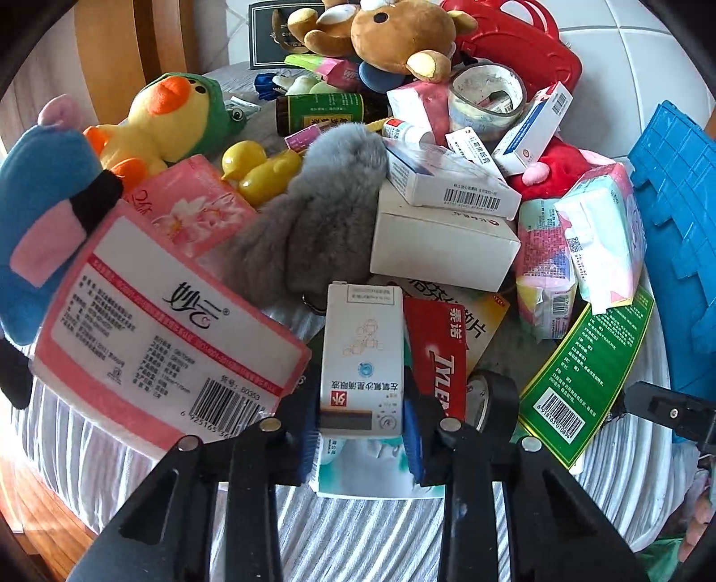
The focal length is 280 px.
Depth of the pink tissue pack at (153,341) from the viewer? (Use "can't see it" if it's out of view.)
=> 8.3 cm
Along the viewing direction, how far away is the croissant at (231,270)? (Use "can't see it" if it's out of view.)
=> can't see it
Is a yellow duck plush in the frame?
=> yes
i need the depth for the point at (551,113)
=> 15.1 cm
Tell me how far into the scene the point at (262,143) sits, measured from the camera.
=> 24.8 cm
Point to a small white medicine box. (Use "can't see it" if it's out of view.)
=> (361,359)
Out of the point at (393,396) and the grey furry toy, which is closer in? (Use "can't see it" if it's out of view.)
=> the point at (393,396)
